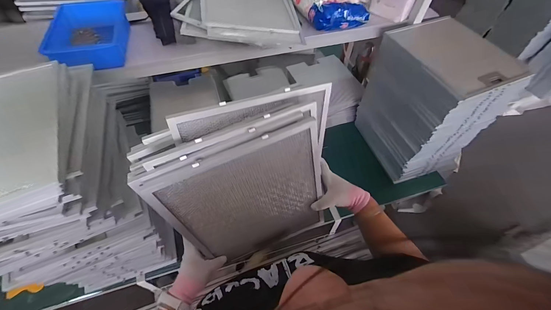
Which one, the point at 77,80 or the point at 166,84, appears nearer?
the point at 77,80

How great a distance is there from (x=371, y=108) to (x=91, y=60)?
36.67 inches

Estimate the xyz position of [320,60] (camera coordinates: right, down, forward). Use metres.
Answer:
(0.228, -0.480, 1.278)

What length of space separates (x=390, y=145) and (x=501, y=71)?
0.372 m

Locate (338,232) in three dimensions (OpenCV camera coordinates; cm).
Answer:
(25.7, 31.7, 102.9)

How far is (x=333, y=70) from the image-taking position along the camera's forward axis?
1.256 meters

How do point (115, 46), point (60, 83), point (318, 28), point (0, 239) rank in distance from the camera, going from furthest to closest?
point (318, 28) → point (115, 46) → point (60, 83) → point (0, 239)

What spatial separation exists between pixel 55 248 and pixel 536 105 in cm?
285.5

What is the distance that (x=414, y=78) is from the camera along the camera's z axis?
29.96 inches

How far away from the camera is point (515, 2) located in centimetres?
192.8

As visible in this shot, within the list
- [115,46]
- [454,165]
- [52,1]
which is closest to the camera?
[115,46]

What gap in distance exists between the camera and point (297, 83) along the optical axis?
127.4cm

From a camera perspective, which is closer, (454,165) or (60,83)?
(60,83)

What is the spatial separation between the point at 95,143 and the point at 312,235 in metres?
0.838

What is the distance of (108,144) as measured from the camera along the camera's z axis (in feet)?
1.874

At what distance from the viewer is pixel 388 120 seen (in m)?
0.927

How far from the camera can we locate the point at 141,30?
2.625ft

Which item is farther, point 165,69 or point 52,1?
point 52,1

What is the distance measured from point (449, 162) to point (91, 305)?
2.337m

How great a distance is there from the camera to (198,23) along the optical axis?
2.282 ft

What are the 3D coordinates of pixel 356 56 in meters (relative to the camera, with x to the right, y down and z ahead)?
(0.406, -0.493, 1.264)

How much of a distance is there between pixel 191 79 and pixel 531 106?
245.9cm

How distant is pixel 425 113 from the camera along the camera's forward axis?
762mm
